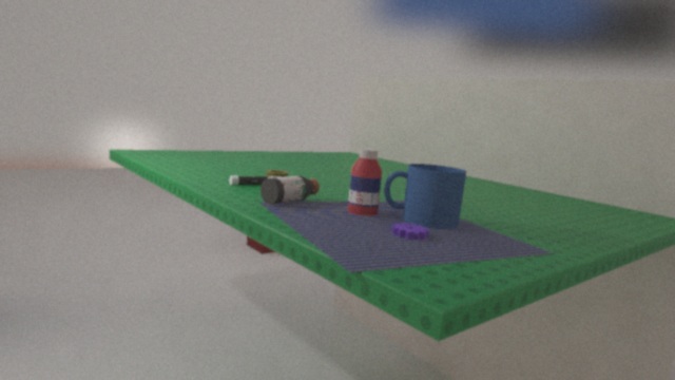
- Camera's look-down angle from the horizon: 10°
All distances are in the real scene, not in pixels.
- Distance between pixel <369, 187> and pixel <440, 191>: 11.3cm
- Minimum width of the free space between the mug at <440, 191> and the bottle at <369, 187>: 1.0cm
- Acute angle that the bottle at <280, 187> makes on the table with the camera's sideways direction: 50°
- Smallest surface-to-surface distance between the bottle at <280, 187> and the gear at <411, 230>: 19.5cm
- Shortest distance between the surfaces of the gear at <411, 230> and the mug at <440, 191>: 3.5cm
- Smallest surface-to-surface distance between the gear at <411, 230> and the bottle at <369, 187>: 8.2cm
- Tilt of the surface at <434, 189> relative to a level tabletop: 90°
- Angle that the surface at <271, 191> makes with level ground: 90°
